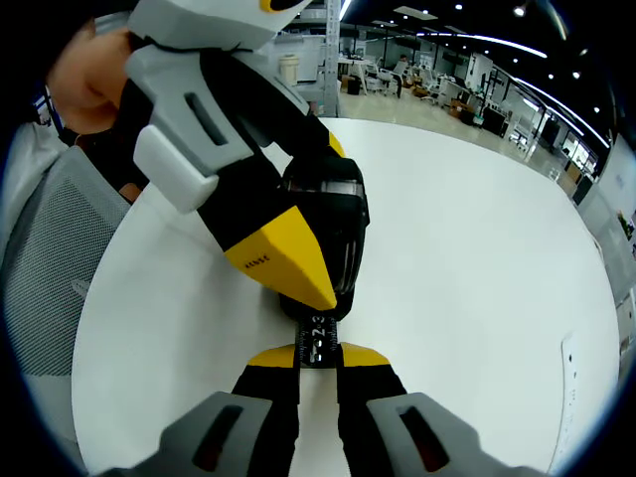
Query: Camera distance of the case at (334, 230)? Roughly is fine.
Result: 0.09 m.
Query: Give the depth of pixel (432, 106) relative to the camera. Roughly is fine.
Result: 3.33 m.
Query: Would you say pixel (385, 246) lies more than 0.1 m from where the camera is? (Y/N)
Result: Y.
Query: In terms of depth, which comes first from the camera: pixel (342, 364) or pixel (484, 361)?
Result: Pixel (342, 364).
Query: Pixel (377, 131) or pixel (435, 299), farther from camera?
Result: Pixel (377, 131).
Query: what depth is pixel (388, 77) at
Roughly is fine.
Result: 3.03 m.
